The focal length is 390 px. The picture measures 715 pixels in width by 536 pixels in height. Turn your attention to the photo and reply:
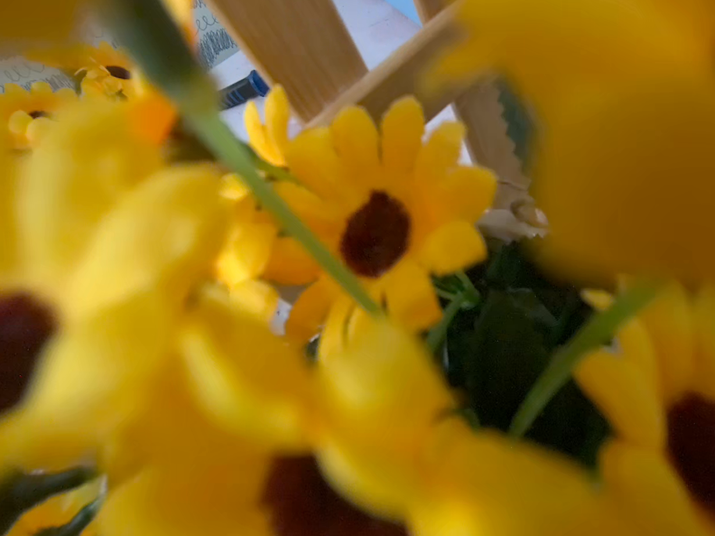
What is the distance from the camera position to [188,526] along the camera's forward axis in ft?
0.200

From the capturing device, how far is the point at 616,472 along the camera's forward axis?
0.186 ft

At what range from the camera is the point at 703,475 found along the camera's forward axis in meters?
0.057

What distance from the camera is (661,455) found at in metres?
0.059

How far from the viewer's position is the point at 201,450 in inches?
2.49

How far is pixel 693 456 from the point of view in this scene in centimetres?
5.9

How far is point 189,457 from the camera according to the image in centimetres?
6.3
